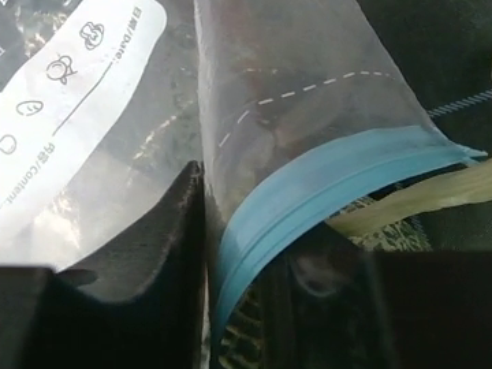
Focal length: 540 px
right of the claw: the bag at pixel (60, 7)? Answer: No.
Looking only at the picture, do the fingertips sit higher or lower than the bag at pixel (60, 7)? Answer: Lower.
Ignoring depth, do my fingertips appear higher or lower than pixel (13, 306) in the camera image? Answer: Higher.
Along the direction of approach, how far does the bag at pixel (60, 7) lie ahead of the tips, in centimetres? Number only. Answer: 11.4
